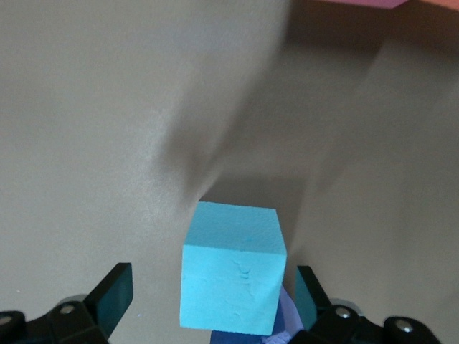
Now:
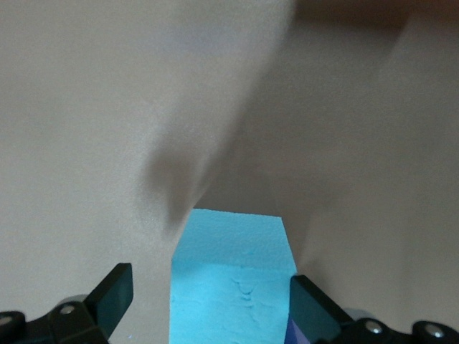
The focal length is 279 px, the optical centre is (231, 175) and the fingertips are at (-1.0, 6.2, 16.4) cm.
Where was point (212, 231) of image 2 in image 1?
[216, 221]
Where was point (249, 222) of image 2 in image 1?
[247, 213]
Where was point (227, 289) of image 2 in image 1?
[229, 269]
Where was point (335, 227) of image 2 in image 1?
[322, 218]
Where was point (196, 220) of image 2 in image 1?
[202, 211]
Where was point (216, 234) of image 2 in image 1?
[220, 224]
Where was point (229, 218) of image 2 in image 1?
[230, 210]
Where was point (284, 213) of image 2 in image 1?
[278, 205]
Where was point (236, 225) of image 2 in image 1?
[236, 216]
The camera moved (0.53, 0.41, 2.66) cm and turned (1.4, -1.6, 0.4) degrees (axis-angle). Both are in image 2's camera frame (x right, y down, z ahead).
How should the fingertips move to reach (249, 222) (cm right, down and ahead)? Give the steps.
Same point in image 1: (247, 213)
Lens distortion: small
With the camera's turn undone = (247, 213) rotated by (-1.4, 1.6, -0.4) degrees = (255, 220)
Disparity in x = 255 - 249 = 6 px, too small to triangulate
Depth: about 17.1 cm
Right of the camera = (x - centre x) * depth / focal length = (249 - 231) * 17.1 / 279 = 1.1 cm
Down from the camera = (y - centre y) * depth / focal length = (222 - 175) * 17.1 / 279 = 2.9 cm
Offset = (right, down, depth) - fingertips = (1.1, 2.9, 17.1) - (-1.0, 6.2, 16.4) = (2.1, -3.3, 0.7) cm
Between the fingers? no
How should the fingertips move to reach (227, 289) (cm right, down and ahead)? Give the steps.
Same point in image 1: (229, 269)
Lens distortion: small
With the camera's turn undone = (229, 269) rotated by (-1.4, 1.6, -0.4) degrees = (237, 277)
Disparity in y = 277 - 289 = -12 px
Pixels from centre = 277 - 175 = 102 px
Depth = (focal length * move down - pixels from centre * move ahead) / disparity = (279 * 0.41 - 102 * 2.66) / (-12) = (114.39 - 271.32) / (-12) = -156.93 / (-12) = 13.1 cm
Right of the camera = (x - centre x) * depth / focal length = (227 - 231) * 13.1 / 279 = -0.2 cm
Down from the camera = (y - centre y) * depth / focal length = (289 - 175) * 13.1 / 279 = 5.4 cm
Offset = (right, down, depth) - fingertips = (-0.2, 5.4, 13.1) - (-1.0, 6.2, 16.4) = (0.8, -0.8, -3.3) cm
Between the fingers? maybe
